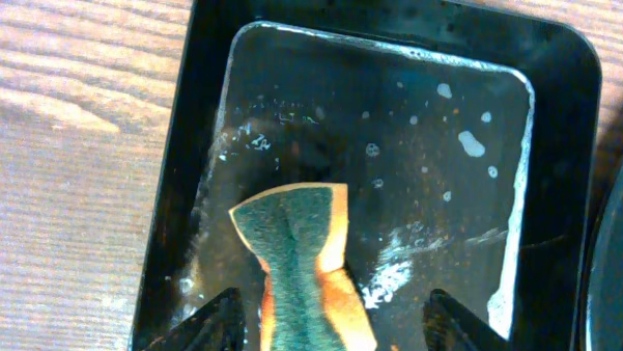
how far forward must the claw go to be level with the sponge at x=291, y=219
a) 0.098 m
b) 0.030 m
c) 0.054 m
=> c)
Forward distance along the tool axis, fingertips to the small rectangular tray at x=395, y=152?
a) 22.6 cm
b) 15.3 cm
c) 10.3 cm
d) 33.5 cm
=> c)
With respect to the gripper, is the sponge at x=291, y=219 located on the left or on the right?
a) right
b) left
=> b)
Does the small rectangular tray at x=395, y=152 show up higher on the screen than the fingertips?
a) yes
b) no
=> a)
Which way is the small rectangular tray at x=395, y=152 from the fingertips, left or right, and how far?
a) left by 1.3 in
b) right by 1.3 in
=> b)
